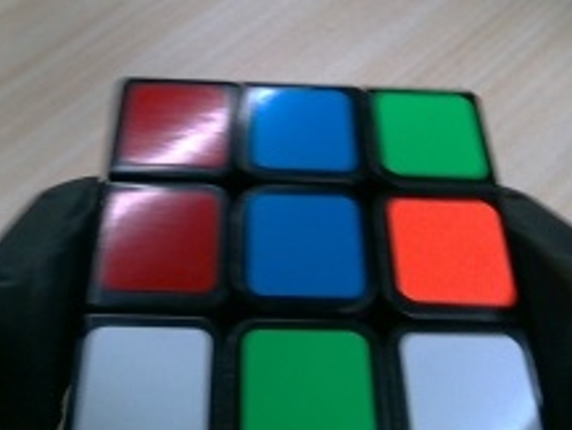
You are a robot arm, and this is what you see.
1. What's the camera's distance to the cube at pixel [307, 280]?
3.0in
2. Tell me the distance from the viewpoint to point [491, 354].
2.9in
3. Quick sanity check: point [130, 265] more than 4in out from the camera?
no
